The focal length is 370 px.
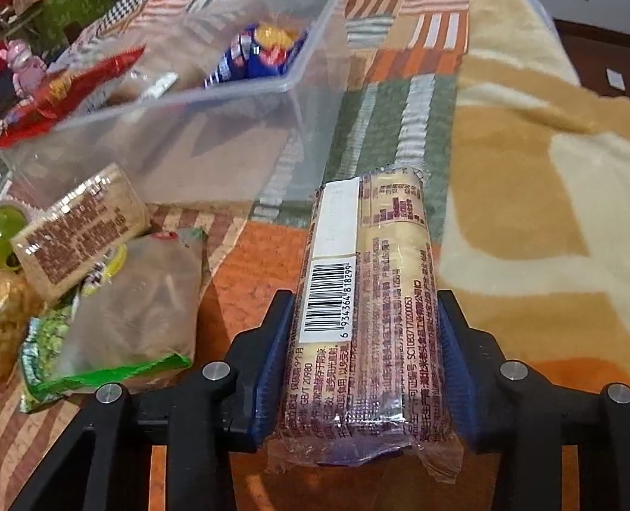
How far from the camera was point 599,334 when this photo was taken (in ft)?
0.377

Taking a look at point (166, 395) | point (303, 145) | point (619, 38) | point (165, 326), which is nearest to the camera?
point (166, 395)

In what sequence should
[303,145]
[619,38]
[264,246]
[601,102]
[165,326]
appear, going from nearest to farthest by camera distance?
[165,326]
[303,145]
[264,246]
[601,102]
[619,38]

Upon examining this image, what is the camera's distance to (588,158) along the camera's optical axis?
0.163 meters

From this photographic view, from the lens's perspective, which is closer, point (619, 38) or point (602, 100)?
point (602, 100)

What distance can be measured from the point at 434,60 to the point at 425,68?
0.65 inches

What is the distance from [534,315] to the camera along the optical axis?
5.08 inches

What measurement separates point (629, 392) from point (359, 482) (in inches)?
3.33

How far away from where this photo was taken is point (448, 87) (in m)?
0.204

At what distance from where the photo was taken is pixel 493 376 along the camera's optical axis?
0.072 meters

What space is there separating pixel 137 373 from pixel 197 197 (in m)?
0.118

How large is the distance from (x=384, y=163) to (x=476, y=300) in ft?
0.299

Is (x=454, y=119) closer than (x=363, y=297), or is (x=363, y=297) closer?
(x=363, y=297)

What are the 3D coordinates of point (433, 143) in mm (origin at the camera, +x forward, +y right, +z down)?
(188, 65, -61)

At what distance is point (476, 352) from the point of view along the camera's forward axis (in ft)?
0.263

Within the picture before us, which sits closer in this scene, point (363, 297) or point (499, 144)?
point (363, 297)

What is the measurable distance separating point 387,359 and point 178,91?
0.823 feet

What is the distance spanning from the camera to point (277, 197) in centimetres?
19.4

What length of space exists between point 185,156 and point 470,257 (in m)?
0.146

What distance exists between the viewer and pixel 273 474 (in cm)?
11.2

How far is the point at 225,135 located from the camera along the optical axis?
15.8cm

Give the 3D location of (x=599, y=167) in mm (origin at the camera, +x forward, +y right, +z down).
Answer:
(159, 161, -46)

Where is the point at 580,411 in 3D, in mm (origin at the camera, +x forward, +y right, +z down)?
(58, 55, 36)
